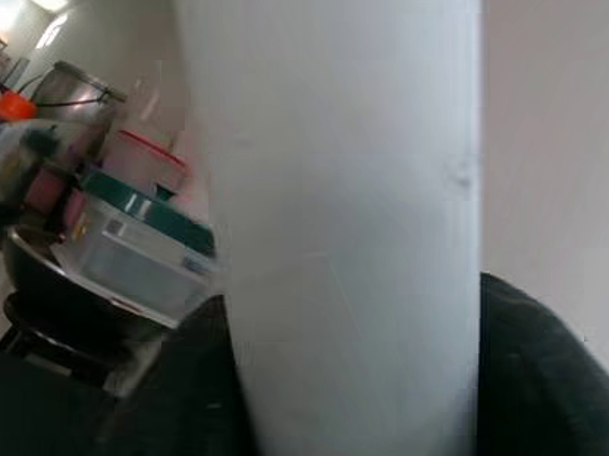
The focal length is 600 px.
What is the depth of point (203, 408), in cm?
7.2
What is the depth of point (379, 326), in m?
0.063
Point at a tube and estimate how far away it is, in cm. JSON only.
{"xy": [330, 239], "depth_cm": 6.1}
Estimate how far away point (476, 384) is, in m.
0.072
